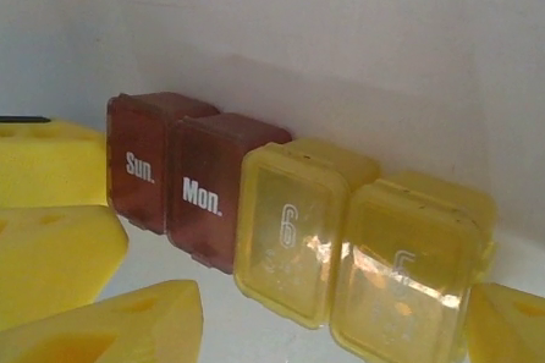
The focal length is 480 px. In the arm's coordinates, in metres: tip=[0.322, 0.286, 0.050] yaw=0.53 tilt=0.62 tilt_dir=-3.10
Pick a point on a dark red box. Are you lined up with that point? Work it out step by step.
Dark red box: pixel (212, 144)
Going straight down, the gripper lands at: (361, 281)
Offset right in the picture ≈ -0.045 m
Offset up in the picture ≈ 0.025 m
Picture right, in the arm's axes = (cos(yaw), sin(yaw)) = (cos(0.53), sin(0.53)) = (0.863, 0.506)
Picture up, in the arm's axes = (-sin(yaw), cos(yaw)) = (-0.506, 0.863)
Move = offset right × picture right + offset up × picture up = -0.045 × (0.863, 0.506) + 0.025 × (-0.506, 0.863) = (-0.051, -0.001) m
New position = tip + move = (0.322, 0.286) + (-0.051, -0.001) = (0.271, 0.285) m
Length of the move = √((-0.051)² + (-0.001)²) = 0.051 m
Lined up (within 0.02 m)? 0.051 ≥ 0.02, so no
